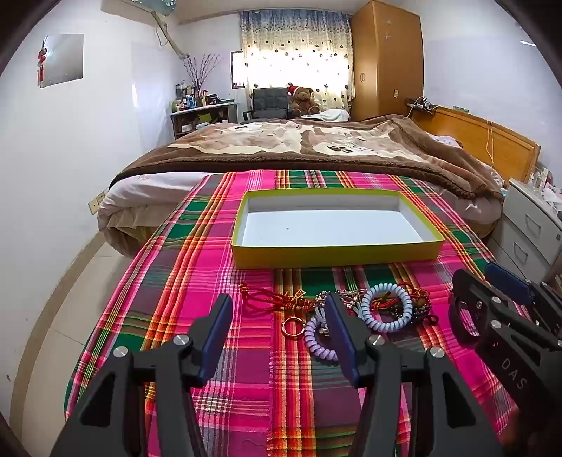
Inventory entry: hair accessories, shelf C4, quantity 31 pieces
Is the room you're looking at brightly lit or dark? The room is brightly lit.
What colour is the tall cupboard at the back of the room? The tall cupboard is brown.
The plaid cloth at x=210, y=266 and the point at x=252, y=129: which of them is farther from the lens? the point at x=252, y=129
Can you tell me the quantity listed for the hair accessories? The listed quantity is 31 pieces.
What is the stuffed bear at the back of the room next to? The stuffed bear is next to a dark office chair.
